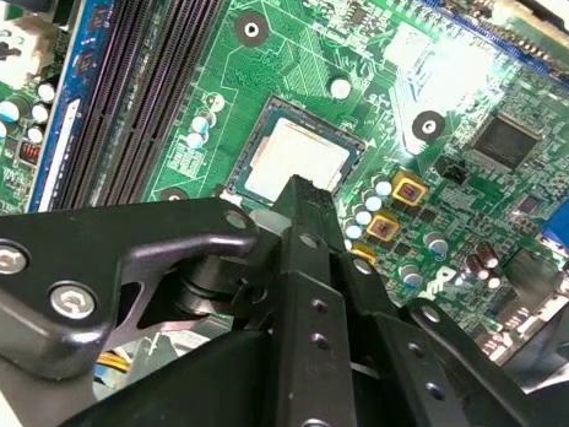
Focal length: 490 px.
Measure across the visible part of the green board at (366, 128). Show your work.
Physical size ≈ 15.4 cm
Edge pixels: (202, 59), (554, 209)
Size in pixels = √((554 - 202)² + (209 - 59)²) = 383 px
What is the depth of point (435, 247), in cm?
20.2
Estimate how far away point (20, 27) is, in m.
0.156
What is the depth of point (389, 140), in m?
0.189
